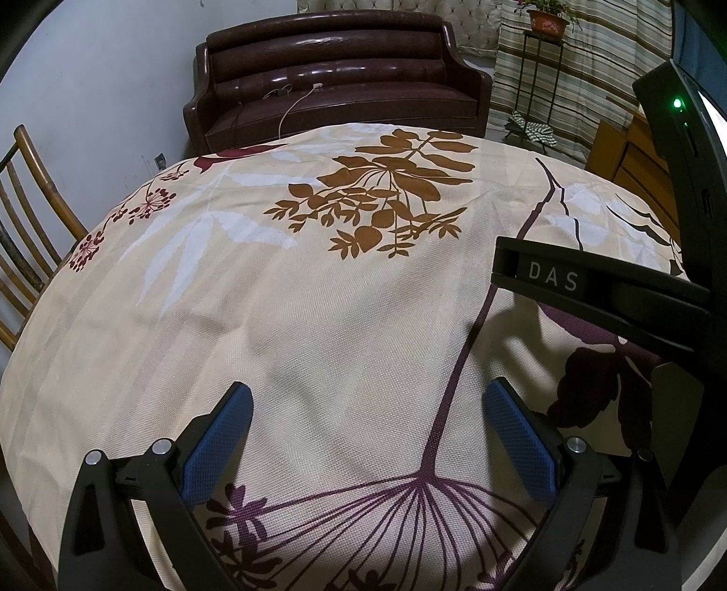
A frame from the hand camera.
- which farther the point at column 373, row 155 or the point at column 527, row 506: point at column 373, row 155
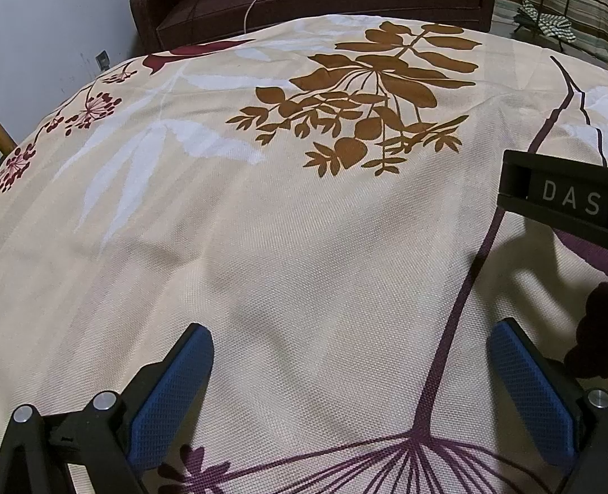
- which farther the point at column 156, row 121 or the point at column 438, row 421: point at column 156, row 121
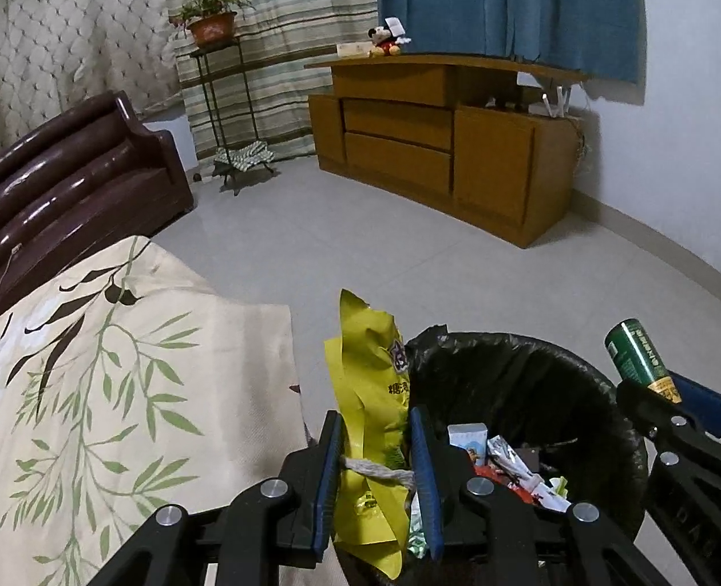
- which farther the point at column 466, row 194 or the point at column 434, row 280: point at column 466, row 194
